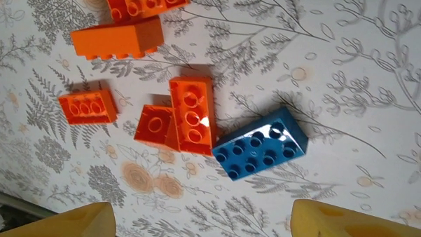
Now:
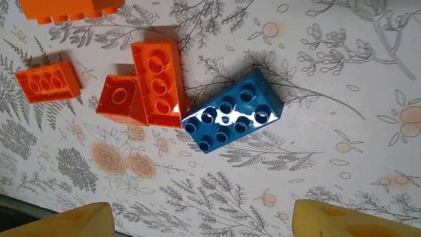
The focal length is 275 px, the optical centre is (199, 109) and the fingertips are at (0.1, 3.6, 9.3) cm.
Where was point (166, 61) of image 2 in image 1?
[200, 96]
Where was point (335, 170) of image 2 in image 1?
[356, 201]
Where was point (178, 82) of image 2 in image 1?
[210, 114]
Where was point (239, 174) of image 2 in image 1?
[263, 200]
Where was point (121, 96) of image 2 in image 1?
[157, 125]
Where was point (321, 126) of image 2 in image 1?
[343, 161]
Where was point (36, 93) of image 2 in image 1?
[75, 115]
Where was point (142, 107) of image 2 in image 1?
[176, 135]
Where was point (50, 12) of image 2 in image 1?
[99, 51]
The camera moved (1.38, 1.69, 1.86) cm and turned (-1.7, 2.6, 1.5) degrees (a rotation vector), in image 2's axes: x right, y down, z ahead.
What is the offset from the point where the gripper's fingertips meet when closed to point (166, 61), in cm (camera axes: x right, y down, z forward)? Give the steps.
Match in image 1: (200, 96)
Lens distortion: small
With the camera's turn undone = (200, 96) rotated by (1.7, -2.6, -1.5) degrees = (187, 88)
Shift in y = 88 - 61 = 27 px
Pixels from centre = 88 - 109 = -21 px
Depth = (focal length * move down - pixels from centre * move ahead) / shift = (275 * 1.69 - (-21) * 1.86) / 27 = (464.75 - (-39.06)) / 27 = 503.81 / 27 = 18.7 cm
Right of the camera = (x - centre x) * depth / focal length = (166 - 199) * 18.7 / 275 = -2.2 cm
Down from the camera = (y - centre y) * depth / focal length = (61 - 109) * 18.7 / 275 = -3.3 cm
Offset = (right, down, depth) - fingertips = (-2.2, -3.3, 18.7) - (0.1, 3.6, 9.3) = (-2.3, -6.9, 9.4) cm
Between the fingers? no
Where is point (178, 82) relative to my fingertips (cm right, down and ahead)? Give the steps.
Match in image 1: (210, 114)
Lens distortion: small
With the camera's turn undone = (210, 114) rotated by (1.7, -2.6, -1.5) degrees = (198, 106)
Shift in y = 106 - 82 = 24 px
Pixels from centre = 106 - 109 = -3 px
Depth = (focal length * move down - pixels from centre * move ahead) / shift = (275 * 1.69 - (-3) * 1.86) / 24 = (464.75 - (-5.58)) / 24 = 470.33 / 24 = 19.6 cm
Right of the camera = (x - centre x) * depth / focal length = (178 - 199) * 19.6 / 275 = -1.5 cm
Down from the camera = (y - centre y) * depth / focal length = (82 - 109) * 19.6 / 275 = -1.9 cm
Offset = (right, down, depth) - fingertips = (-1.5, -1.9, 19.6) - (0.1, 3.6, 9.3) = (-1.6, -5.5, 10.3) cm
Between the fingers? no
